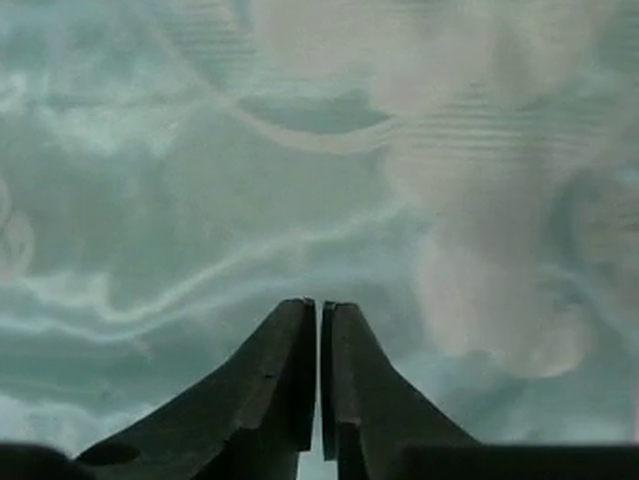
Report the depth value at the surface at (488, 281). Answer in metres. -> 0.209
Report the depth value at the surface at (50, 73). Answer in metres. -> 0.237
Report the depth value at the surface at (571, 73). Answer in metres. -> 0.178
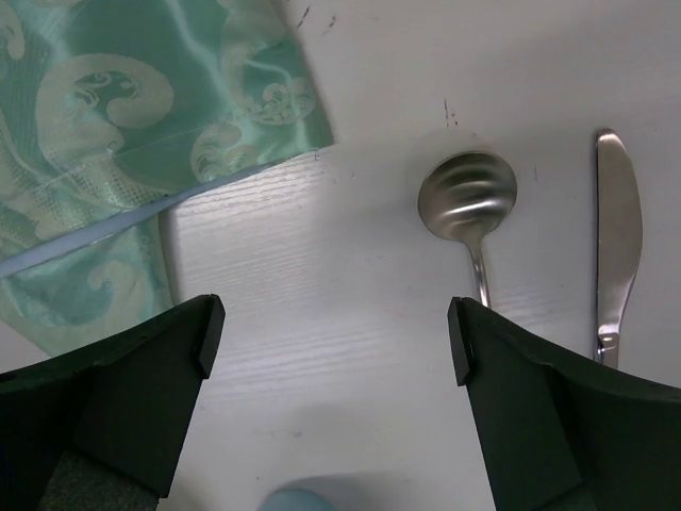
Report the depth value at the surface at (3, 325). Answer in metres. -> 0.264
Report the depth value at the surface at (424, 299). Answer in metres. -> 0.235
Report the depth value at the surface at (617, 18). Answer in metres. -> 0.193
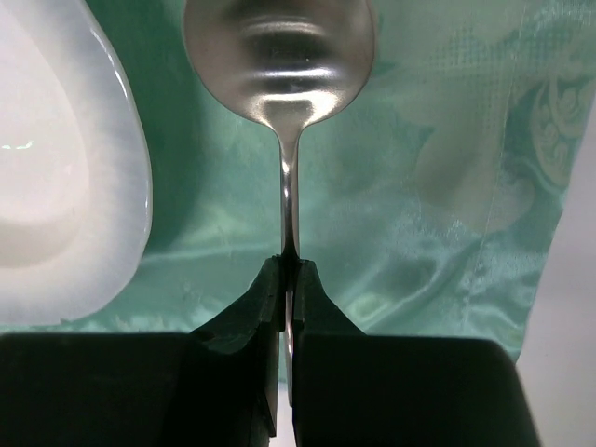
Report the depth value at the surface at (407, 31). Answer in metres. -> 0.133
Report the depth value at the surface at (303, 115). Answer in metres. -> 0.108
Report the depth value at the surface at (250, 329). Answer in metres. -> 0.079
